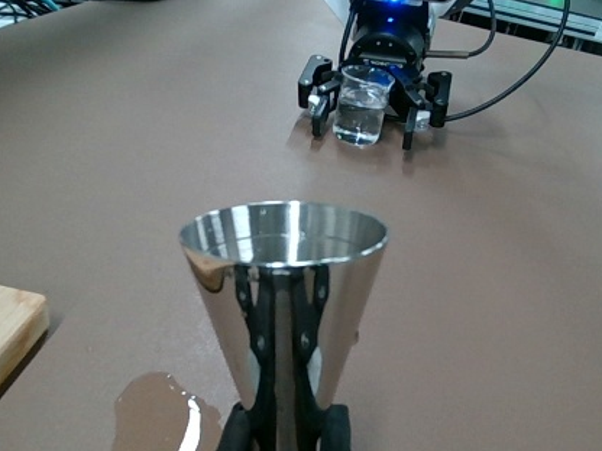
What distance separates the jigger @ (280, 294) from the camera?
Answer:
107 mm.
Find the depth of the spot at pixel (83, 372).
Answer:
253 mm.
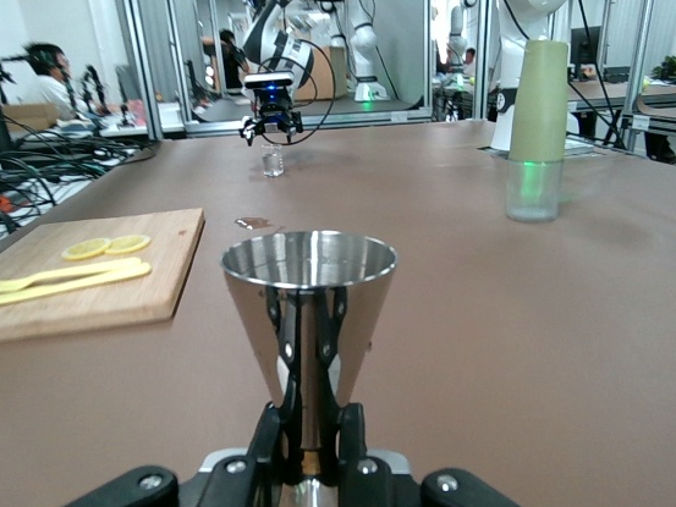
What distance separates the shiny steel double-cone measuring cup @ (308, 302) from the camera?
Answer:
107 mm.
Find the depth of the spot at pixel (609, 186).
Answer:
807 mm.
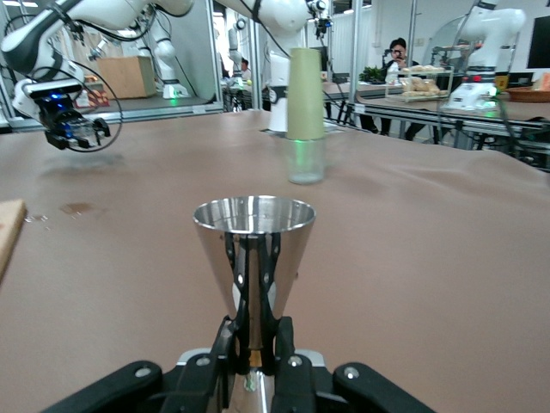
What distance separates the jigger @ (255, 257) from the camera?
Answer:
116 mm.
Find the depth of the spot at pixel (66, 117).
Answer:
757 mm.
